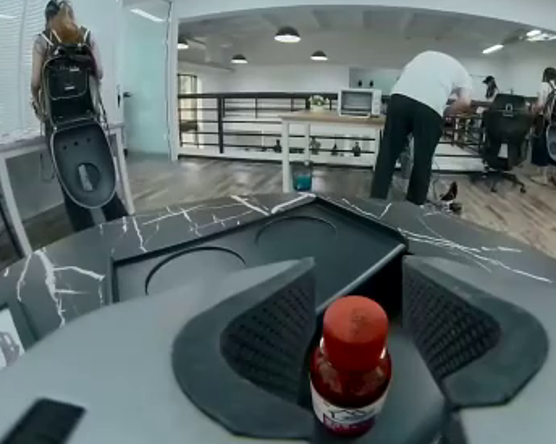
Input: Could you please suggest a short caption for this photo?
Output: Gripper at a small bottle
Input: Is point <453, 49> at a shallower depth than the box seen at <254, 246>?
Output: No.
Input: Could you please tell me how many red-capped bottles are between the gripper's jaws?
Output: One
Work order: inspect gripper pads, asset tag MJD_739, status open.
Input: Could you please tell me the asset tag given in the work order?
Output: The asset tag in the work order is MJD_739.
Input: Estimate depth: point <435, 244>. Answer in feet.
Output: 1.1 ft.
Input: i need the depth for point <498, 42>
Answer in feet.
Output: 8.5 ft.
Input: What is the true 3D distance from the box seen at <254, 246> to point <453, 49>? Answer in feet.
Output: 19.1 ft.
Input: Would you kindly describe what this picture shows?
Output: A gripper's dark jaws are on either side of a small red-capped bottle at a dark marbled table, with people standing and working in a bright room behind it.
